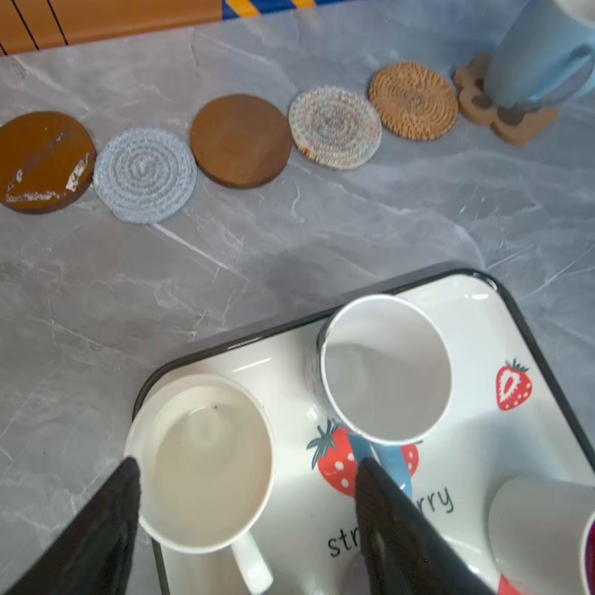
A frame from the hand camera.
The gripper is lined up with the brown disc at (x=38, y=154) once it moves 207 millimetres to the left and 42 millimetres up.
The side-to-side move that centers the gripper on the plain white mug at (x=201, y=441) is 36 millimetres to the left.
Only counting the approach direction, the brown disc at (x=38, y=154) is forward of the fingertip plane by 304 millimetres.
